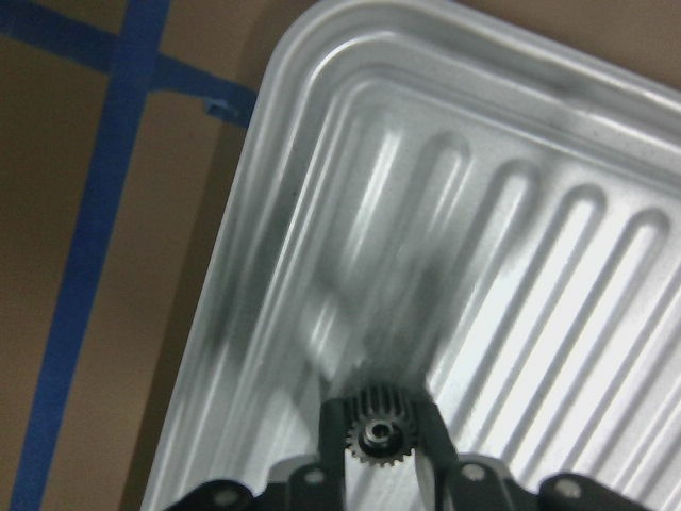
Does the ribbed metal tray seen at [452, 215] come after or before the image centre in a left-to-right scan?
After
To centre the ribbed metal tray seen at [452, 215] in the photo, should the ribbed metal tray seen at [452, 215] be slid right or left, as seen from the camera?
Left
